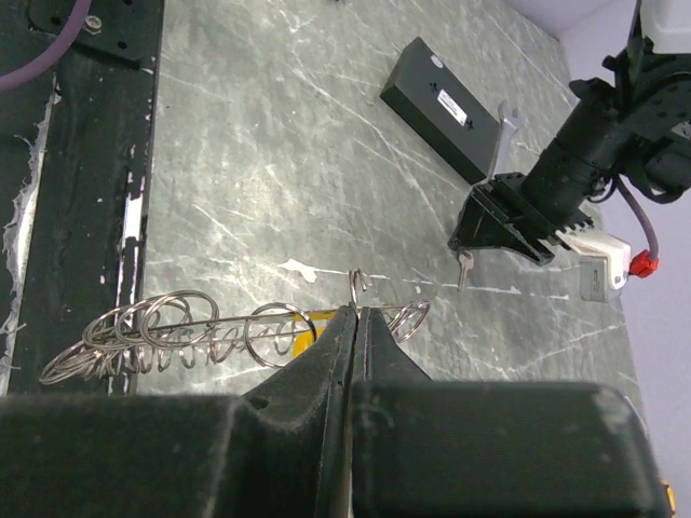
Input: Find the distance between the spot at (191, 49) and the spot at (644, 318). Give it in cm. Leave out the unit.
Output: 71.7
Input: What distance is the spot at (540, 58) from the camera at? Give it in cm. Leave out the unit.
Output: 78.5
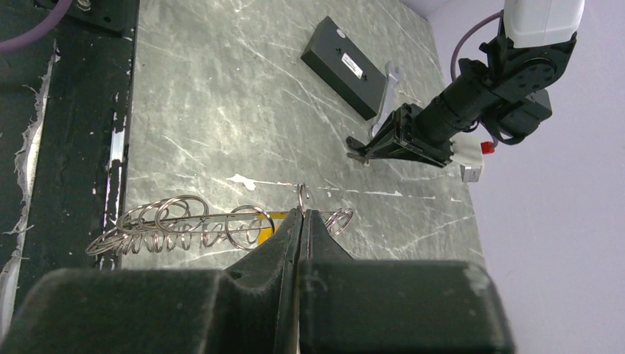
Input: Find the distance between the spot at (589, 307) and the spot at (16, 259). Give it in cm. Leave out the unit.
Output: 80.5
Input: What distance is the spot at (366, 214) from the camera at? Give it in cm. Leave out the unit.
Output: 49.9
